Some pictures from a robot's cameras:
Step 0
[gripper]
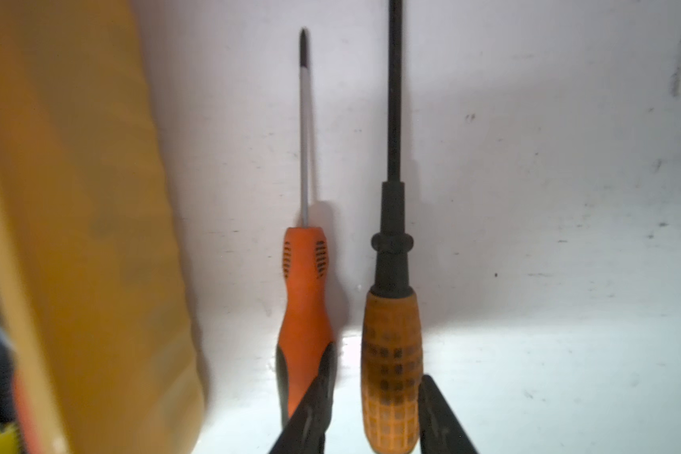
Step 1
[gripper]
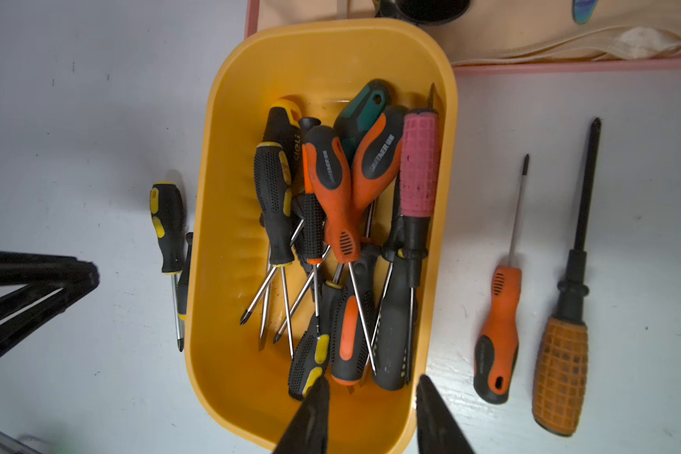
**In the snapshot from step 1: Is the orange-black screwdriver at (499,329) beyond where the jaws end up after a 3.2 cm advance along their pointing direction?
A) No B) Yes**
B

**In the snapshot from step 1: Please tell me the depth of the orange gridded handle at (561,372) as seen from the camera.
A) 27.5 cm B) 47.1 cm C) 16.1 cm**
C

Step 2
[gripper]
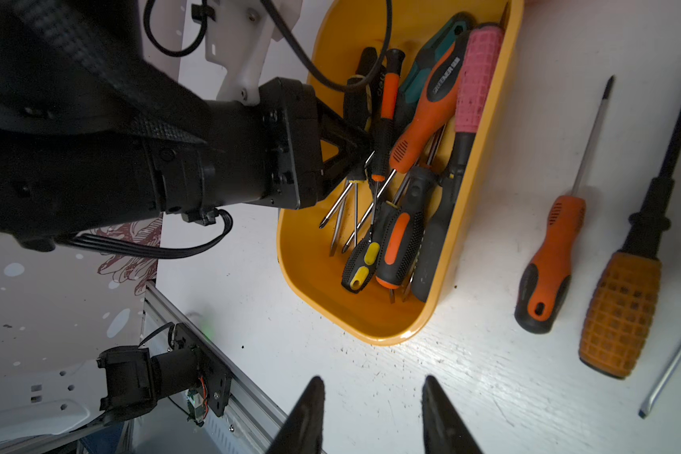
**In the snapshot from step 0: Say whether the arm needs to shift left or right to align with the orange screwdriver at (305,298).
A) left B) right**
A

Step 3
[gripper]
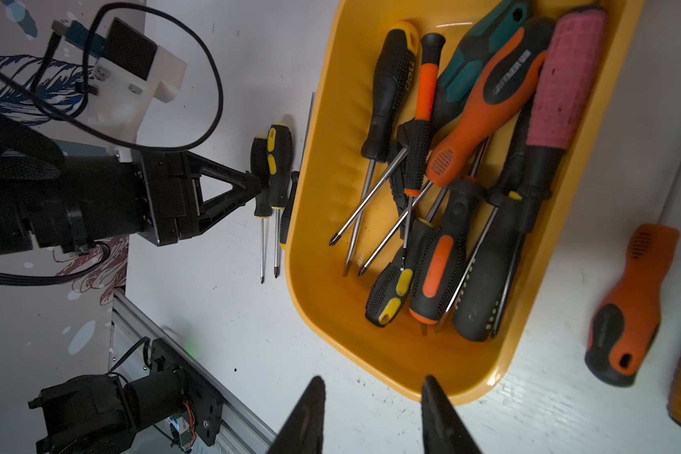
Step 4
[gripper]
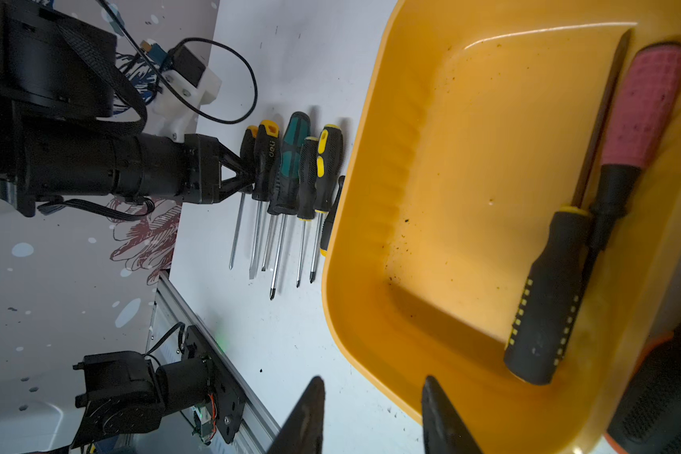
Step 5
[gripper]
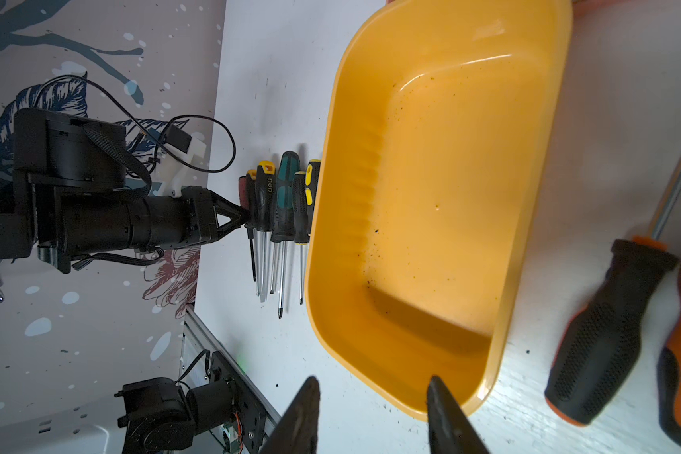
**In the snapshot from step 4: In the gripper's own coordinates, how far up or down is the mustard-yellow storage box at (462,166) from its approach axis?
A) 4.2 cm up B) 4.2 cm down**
A

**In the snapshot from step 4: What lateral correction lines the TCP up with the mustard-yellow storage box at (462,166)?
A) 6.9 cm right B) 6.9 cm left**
A

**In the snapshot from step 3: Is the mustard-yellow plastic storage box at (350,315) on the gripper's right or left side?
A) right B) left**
B

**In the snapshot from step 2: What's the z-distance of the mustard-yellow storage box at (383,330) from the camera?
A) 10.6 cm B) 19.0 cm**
B

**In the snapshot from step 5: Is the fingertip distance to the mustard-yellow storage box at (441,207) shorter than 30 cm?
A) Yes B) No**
A

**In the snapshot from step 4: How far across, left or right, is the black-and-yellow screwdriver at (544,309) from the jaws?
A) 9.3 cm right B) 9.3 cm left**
A

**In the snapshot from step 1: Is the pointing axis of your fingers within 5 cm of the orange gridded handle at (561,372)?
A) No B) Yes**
A

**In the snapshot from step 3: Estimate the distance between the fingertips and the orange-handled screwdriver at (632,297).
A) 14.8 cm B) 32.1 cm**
A

